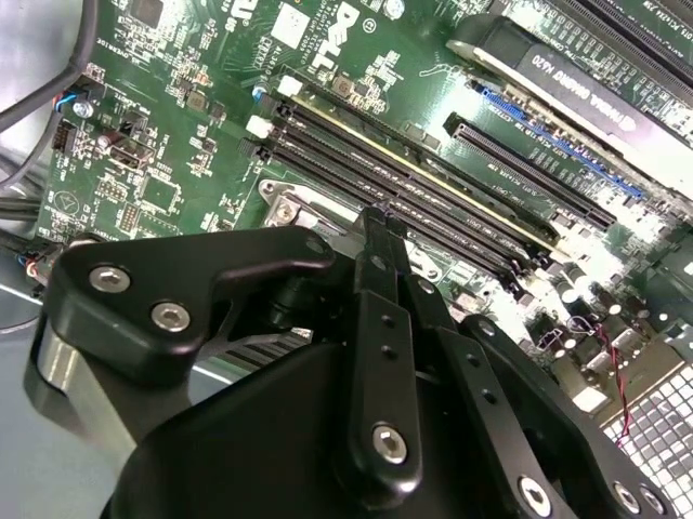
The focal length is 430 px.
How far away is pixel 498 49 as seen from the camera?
113mm

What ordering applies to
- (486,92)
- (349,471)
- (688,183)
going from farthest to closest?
(486,92), (688,183), (349,471)

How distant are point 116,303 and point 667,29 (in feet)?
0.71

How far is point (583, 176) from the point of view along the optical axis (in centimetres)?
19.8

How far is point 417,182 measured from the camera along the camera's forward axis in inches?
7.73

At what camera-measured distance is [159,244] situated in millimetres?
86

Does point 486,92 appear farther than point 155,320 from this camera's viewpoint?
Yes

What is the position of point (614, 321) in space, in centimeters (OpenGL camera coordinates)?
(14.5, -3.5, -22.9)

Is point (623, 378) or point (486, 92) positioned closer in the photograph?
point (486, 92)

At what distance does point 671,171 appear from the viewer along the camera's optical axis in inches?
4.88

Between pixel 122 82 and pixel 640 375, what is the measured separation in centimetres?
28.5

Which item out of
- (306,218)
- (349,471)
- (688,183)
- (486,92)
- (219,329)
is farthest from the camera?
(306,218)

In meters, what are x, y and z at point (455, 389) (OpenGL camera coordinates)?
(0.022, -0.027, -0.086)

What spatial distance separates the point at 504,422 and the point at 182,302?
62 mm

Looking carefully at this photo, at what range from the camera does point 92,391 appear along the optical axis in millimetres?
67

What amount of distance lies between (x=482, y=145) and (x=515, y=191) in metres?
0.04

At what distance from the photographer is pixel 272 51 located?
0.18 metres

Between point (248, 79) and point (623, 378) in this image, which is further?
point (623, 378)

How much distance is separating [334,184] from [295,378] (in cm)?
13.3

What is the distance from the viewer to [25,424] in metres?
0.18

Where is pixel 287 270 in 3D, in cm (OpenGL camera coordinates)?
(-1.4, -0.3, -10.2)

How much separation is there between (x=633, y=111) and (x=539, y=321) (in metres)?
0.14

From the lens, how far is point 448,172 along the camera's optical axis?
0.18m
